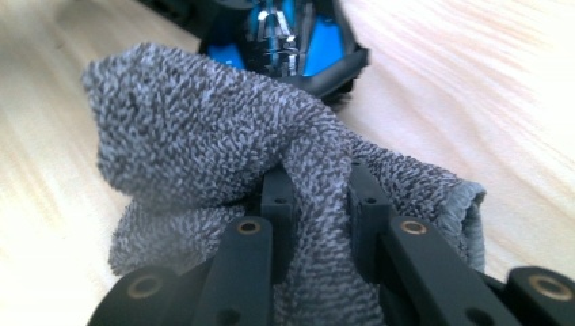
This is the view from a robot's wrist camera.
In this image, the depth of the grey cloth at [204, 136] is roughly 7.5 cm.
Of the point at [495, 242] and the point at [195, 141], the one with the larger depth is the point at [495, 242].
The segment joining the grey cloth at [204, 136] and the point at [15, 277] has a length of 11.3 cm.
The point at [120, 159] and the point at [555, 45] are 18.9 cm apart.
Straight-line distance, the point at [282, 78] to the point at [195, 141]: 4.7 cm.
Going straight from the point at [486, 266] to the point at [495, 242] covers 1.0 cm.
Out of the point at [555, 45] and the point at [282, 78], closest to the camera is the point at [282, 78].
The distance from the camera to the point at [120, 159] is 7.3 cm.
